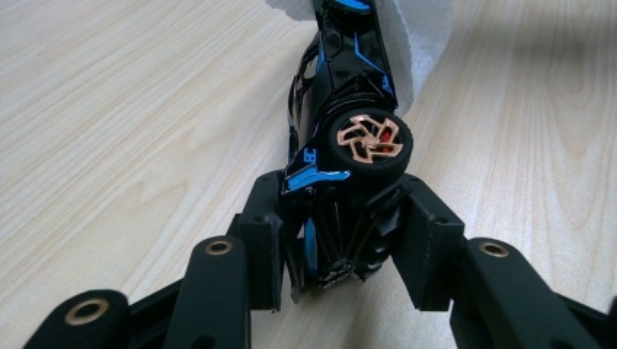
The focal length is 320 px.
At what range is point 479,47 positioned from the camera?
21.2cm

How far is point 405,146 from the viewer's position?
0.077 m

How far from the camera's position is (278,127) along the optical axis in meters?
0.177

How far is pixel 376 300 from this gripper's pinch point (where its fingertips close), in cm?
4.4

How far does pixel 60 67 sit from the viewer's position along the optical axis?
224 millimetres

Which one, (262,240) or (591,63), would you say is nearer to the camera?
(262,240)

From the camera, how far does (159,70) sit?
0.707 ft

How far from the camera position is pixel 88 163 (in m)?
0.169

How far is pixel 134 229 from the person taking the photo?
14.3 cm

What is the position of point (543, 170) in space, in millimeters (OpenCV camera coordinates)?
(112, -2, 150)

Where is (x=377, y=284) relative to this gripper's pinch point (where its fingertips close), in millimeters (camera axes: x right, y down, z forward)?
(17, 35, 9)

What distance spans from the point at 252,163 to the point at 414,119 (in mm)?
91

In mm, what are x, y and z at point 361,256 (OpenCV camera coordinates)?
(14, 22, 85)

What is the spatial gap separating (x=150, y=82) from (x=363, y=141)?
0.185 metres

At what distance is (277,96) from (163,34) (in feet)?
0.404

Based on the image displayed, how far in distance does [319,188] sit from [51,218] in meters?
0.143

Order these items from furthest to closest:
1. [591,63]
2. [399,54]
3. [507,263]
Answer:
[591,63] → [399,54] → [507,263]

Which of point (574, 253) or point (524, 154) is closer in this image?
point (574, 253)

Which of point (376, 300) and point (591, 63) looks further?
point (591, 63)

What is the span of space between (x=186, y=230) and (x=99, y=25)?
22.3 centimetres

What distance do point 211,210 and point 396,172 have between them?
9.8 centimetres

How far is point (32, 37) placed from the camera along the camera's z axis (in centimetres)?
25.3

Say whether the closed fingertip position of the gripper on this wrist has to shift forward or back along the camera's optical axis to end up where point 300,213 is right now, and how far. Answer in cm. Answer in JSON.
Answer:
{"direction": "back", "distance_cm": 2.6}

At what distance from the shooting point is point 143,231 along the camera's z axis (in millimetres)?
142

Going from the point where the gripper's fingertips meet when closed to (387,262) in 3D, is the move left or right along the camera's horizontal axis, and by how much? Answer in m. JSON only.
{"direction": "right", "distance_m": 0.021}

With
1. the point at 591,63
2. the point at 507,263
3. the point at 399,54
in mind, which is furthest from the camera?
the point at 591,63

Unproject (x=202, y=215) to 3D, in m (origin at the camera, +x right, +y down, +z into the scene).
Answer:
(-0.049, 0.019, 0.146)
